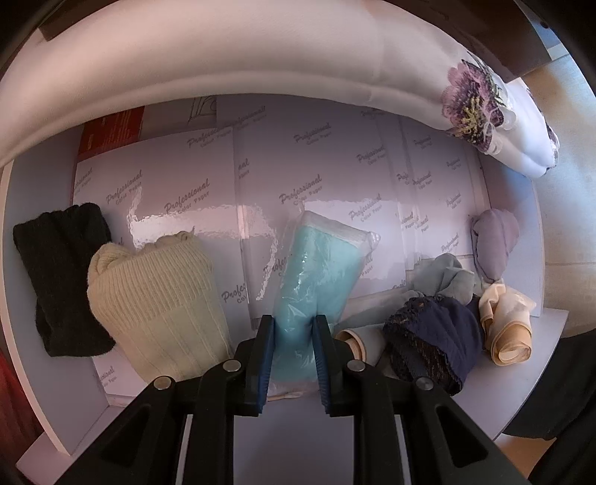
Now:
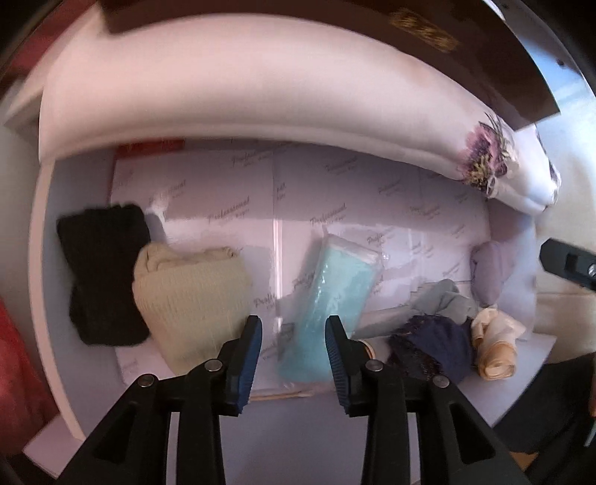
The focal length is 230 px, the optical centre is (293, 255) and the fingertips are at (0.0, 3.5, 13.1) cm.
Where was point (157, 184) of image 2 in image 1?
[115, 179]
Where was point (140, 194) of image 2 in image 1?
[99, 193]
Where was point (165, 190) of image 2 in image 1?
[122, 185]
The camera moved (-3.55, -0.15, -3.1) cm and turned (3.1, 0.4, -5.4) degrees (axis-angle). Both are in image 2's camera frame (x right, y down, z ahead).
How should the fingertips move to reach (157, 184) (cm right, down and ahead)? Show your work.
In image 1: (115, 179)
Lens distortion: too large to triangulate
Depth by eye: about 17.1 cm
Right of the camera: about -12.1 cm
Down from the camera: about -6.4 cm
Offset = (right, down, depth) - fingertips = (-12.1, -6.4, 17.1) - (0.0, 3.5, 13.1) = (-12.1, -9.9, 4.0) cm
Between the fingers? no
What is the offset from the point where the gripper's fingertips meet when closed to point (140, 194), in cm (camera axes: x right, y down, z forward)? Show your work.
In image 1: (99, 193)
Lens distortion: too large to triangulate
Depth by eye: about 16.7 cm
Right of the camera: about -13.8 cm
Down from the camera: about -5.5 cm
Offset = (right, down, depth) - fingertips = (-13.8, -5.5, 16.7) - (0.0, 3.5, 13.1) = (-13.8, -9.0, 3.6) cm
Between the fingers? no
